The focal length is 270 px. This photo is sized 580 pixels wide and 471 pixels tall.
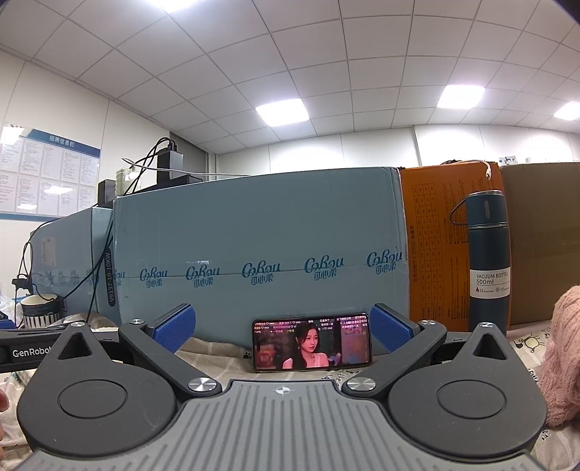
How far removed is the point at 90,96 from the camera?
196.3cm

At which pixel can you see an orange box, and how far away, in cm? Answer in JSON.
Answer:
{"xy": [446, 239], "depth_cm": 34.1}

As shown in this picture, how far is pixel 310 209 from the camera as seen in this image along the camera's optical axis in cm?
36.7

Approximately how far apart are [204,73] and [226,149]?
1979 mm

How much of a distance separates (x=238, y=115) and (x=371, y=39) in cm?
190.5

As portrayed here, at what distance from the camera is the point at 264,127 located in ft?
11.595

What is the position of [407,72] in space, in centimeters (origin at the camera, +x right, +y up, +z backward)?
(132.3, 176.0, -219.4)

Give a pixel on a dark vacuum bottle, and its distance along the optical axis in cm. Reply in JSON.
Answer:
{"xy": [488, 257], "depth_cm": 27.7}

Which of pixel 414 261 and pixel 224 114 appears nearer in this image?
pixel 414 261

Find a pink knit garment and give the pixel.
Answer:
[560, 359]

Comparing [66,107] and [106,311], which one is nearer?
[106,311]

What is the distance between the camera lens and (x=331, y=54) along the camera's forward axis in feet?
6.656

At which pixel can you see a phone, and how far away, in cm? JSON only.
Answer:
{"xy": [312, 344], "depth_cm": 34.1}

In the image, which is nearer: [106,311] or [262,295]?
[262,295]

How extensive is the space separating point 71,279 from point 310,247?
0.522m

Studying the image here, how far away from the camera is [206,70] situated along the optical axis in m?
2.153

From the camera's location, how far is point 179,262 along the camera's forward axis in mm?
385

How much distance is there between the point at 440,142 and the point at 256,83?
8.944ft

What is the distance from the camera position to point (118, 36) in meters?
1.384

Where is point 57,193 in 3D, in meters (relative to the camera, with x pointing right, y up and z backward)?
(-1.935, 0.414, -1.719)

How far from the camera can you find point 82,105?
1888 millimetres
